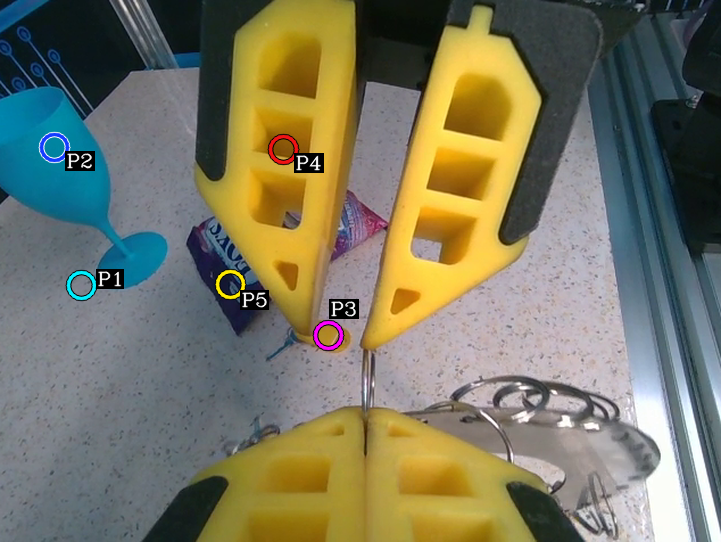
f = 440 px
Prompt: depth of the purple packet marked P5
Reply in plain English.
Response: I'd say 0.388m.

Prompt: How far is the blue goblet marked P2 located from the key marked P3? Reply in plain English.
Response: Approximately 0.245m.

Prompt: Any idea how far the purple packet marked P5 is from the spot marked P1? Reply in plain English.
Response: Straight line: 0.175m.

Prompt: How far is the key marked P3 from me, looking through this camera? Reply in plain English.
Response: Maybe 0.352m.

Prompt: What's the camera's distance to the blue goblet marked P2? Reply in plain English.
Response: That's 0.319m.

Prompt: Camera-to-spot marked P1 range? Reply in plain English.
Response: Looks like 0.442m.

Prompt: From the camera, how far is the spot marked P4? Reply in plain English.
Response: It's about 0.091m away.

